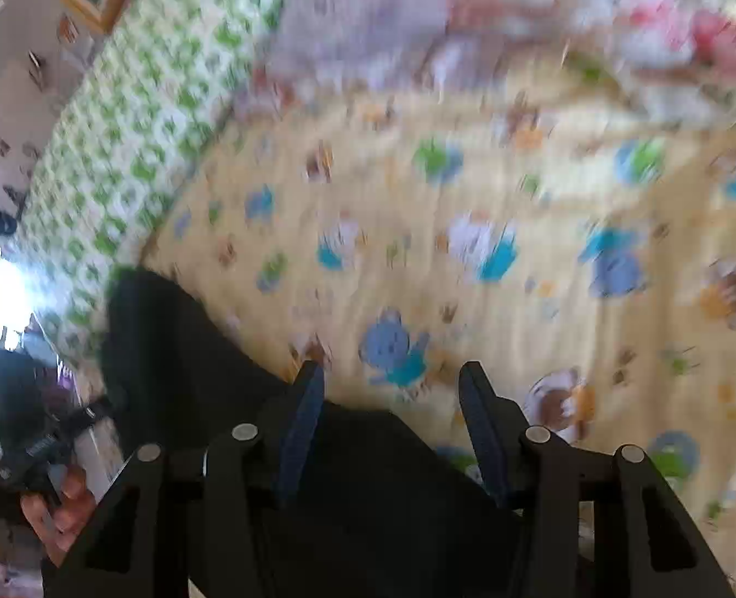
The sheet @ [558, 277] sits 12 cm from the camera.
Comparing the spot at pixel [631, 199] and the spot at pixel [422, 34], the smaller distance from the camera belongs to the spot at pixel [631, 199].
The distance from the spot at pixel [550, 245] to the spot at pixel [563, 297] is 2 cm.
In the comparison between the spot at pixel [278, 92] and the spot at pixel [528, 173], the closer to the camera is the spot at pixel [528, 173].
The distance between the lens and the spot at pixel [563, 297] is 12 cm.
